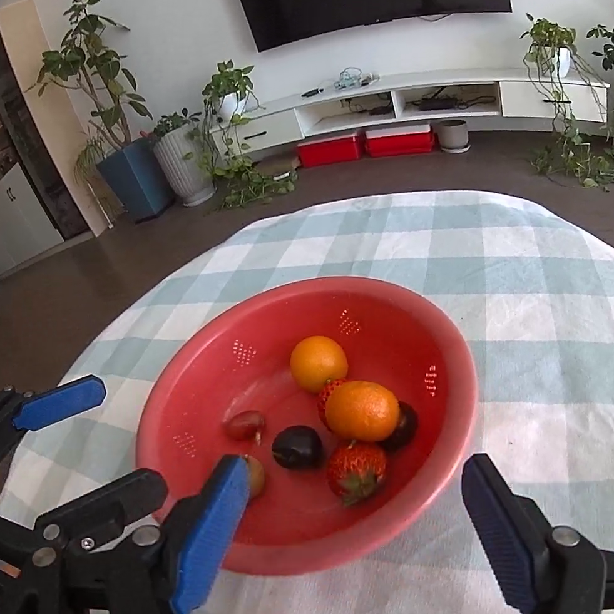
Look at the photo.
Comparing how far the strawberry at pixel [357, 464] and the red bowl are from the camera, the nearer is the strawberry.
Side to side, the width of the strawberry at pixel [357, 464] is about 1 inch.
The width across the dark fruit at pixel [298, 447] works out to 1 inch.
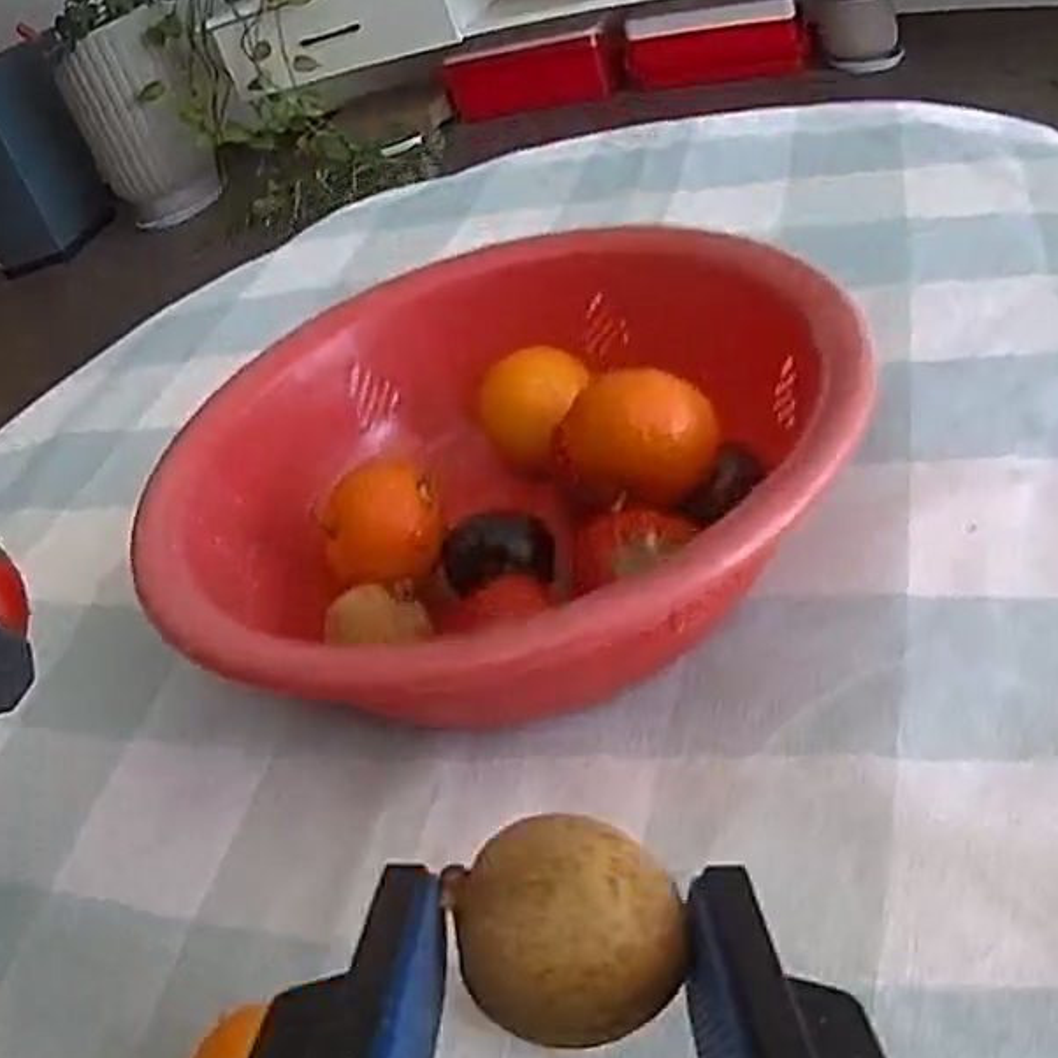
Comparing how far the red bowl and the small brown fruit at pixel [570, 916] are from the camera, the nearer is the small brown fruit.
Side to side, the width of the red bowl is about 7 inches.
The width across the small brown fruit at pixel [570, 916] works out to 1 inch.
